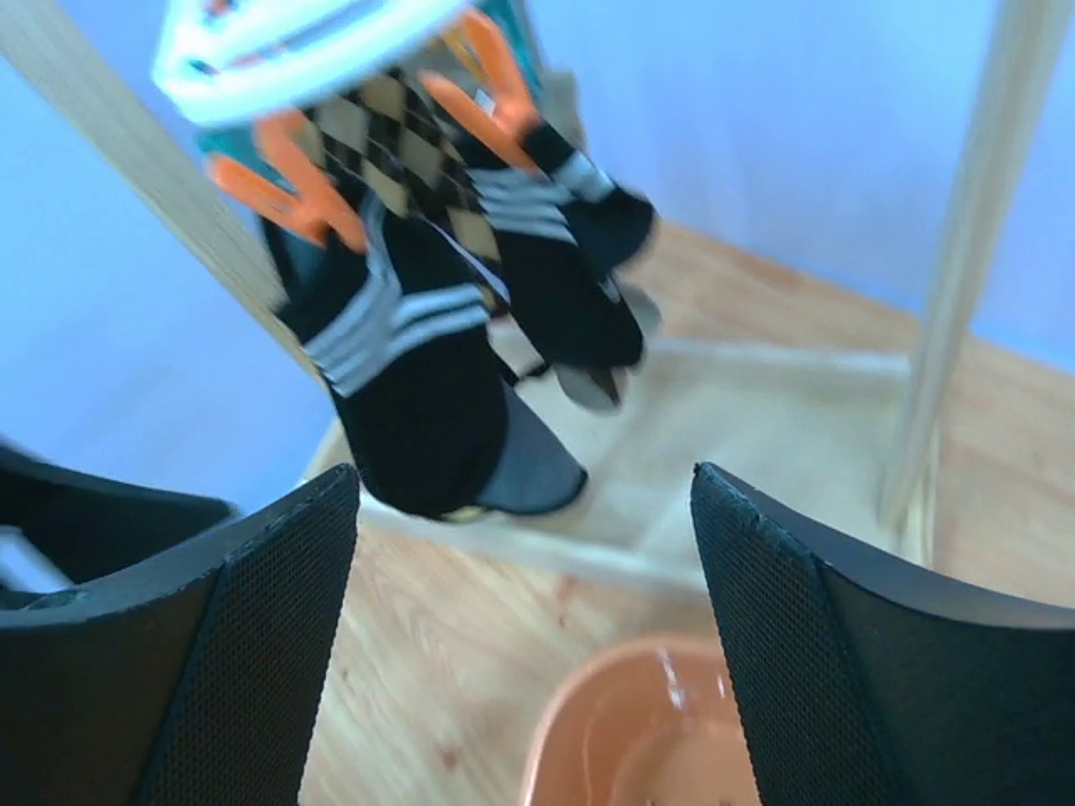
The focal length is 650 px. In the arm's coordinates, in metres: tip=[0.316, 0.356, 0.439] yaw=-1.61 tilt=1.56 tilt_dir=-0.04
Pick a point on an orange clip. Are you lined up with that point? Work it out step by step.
Orange clip: pixel (501, 130)
Going straight down, the gripper lands at: (700, 785)
Error right in the image ≈ -0.006 m
Error up in the image ≈ 0.143 m
Image right, in the arm's axes = (cos(yaw), sin(yaw)) = (cos(-1.61), sin(-1.61)) = (-0.039, -0.999)
Image up, in the arm's axes = (-sin(yaw), cos(yaw)) = (0.999, -0.039)
Move = error right · image right + error up · image up = -0.006 · (-0.039, -0.999) + 0.143 · (0.999, -0.039) = (0.143, 0.000) m
New position = tip + move = (0.316, 0.356) + (0.143, 0.000) = (0.459, 0.356) m
Distance to move = √(0.143² + 0.000²) = 0.143 m
Lined up (within 0.02 m)? 0.143 ≥ 0.02, so no
